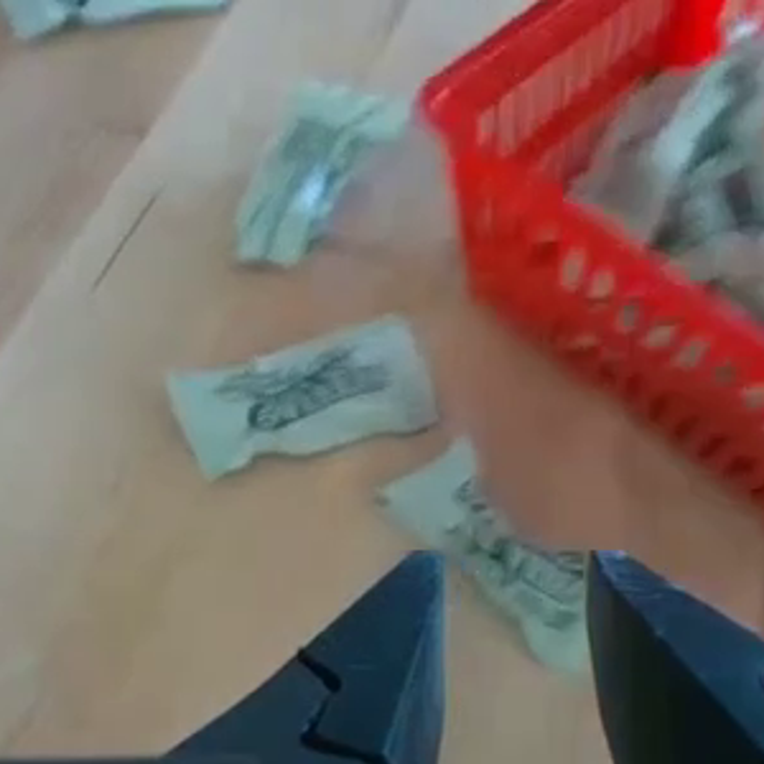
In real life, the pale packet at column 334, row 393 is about 5.3cm long.
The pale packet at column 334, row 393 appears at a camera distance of 17.6cm.
